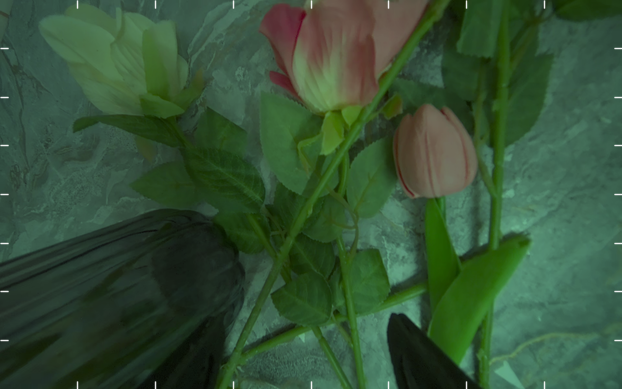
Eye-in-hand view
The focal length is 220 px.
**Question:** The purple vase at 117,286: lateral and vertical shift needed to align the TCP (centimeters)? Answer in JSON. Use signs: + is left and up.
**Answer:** {"left_cm": 7.7, "up_cm": 1.8}

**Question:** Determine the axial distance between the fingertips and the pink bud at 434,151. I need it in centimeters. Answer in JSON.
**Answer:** {"estimate_cm": 3.6}

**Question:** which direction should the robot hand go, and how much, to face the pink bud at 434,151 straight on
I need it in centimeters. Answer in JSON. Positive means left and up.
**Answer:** {"left_cm": -6.0, "up_cm": 6.1}

